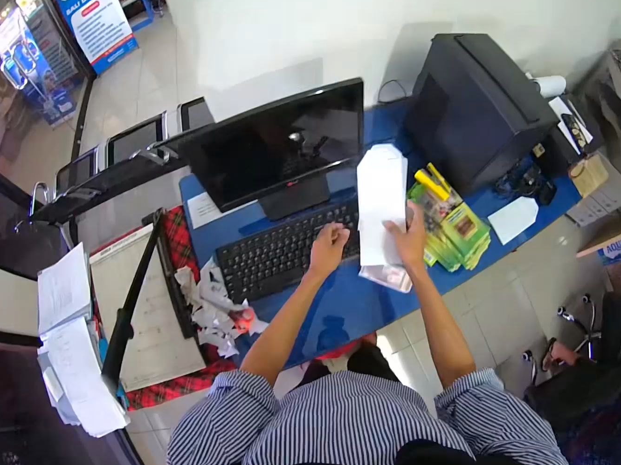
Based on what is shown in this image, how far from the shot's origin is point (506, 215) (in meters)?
0.699

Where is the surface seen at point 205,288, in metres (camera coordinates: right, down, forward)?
(-0.268, 0.142, 0.683)

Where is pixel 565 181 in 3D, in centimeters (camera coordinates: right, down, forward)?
(90.0, -17.3, 70.6)

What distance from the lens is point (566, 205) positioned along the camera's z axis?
711 mm

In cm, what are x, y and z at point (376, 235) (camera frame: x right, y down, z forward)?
(13.7, 0.7, 58.6)

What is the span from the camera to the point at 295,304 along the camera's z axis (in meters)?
0.470

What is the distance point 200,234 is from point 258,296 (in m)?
0.237

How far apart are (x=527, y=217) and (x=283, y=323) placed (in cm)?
78.2

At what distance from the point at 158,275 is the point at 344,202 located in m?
0.532

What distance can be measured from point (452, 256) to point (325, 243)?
12.66 inches

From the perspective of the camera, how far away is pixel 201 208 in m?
0.747

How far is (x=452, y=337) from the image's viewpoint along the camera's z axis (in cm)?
40.0

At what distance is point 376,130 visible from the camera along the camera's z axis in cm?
90.5

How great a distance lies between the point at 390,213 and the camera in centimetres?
58.6

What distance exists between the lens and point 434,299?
17.23 inches

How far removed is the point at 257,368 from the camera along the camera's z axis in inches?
15.39

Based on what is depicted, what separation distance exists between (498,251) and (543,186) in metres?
0.301

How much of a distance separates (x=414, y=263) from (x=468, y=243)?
22.8 cm
